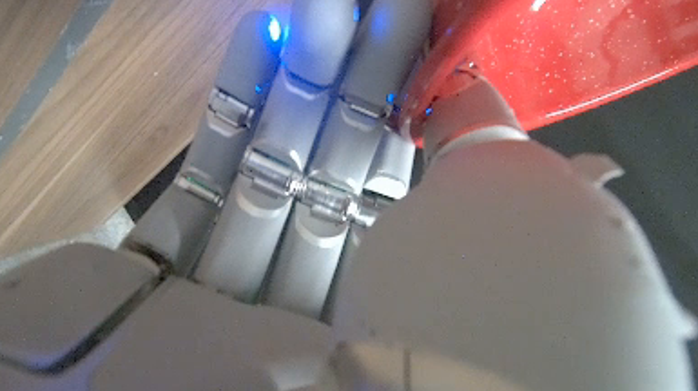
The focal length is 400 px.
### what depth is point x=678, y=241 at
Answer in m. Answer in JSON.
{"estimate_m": 0.39}

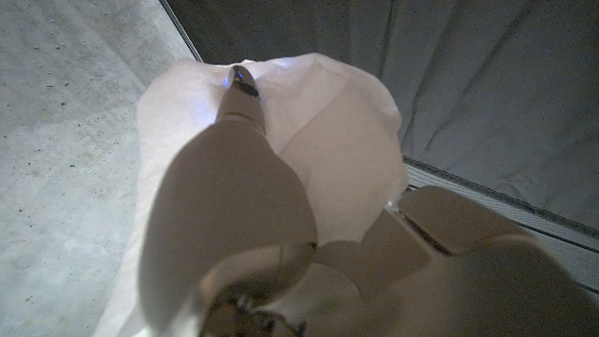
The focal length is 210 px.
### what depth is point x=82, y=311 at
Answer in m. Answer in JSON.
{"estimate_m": 0.93}

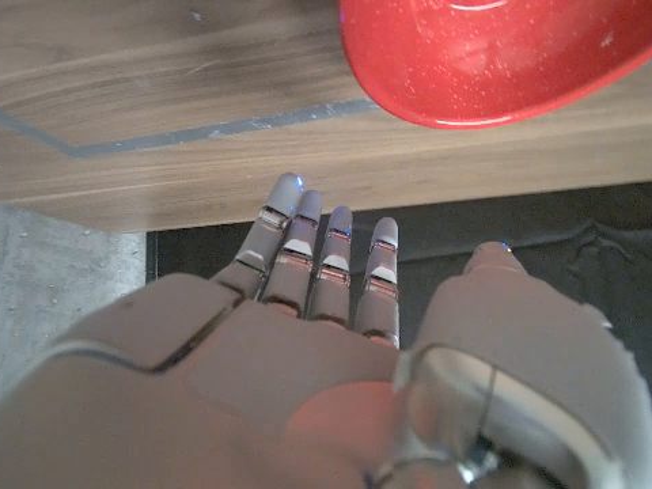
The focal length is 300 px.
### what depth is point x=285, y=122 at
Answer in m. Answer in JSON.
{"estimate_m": 0.29}

